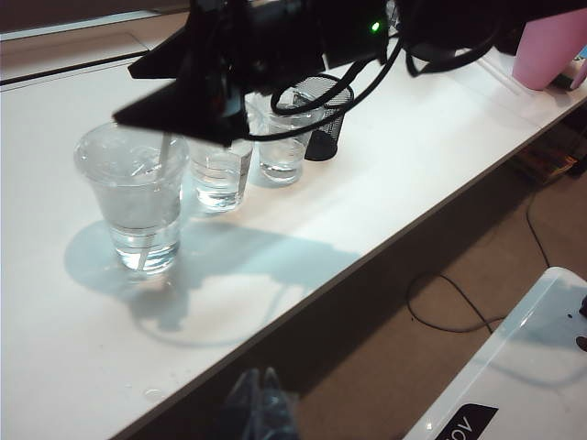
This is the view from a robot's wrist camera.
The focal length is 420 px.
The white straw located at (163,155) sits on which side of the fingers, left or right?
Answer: left
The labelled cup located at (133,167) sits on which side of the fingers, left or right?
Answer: left
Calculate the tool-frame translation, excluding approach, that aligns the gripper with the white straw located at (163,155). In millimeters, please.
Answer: To line the gripper up with the white straw located at (163,155) in its own frame, it should move 120 millimeters left and 54 millimeters down.
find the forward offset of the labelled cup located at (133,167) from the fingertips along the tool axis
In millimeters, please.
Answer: The labelled cup located at (133,167) is 281 millimeters ahead.
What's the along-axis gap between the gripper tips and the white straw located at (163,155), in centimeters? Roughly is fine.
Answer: 30 centimeters.
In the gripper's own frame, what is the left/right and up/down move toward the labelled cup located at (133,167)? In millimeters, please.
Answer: The alignment correction needed for the labelled cup located at (133,167) in the gripper's frame is 142 millimeters left and 58 millimeters down.
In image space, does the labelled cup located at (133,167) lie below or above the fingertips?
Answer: In the picture, the labelled cup located at (133,167) is above the fingertips.
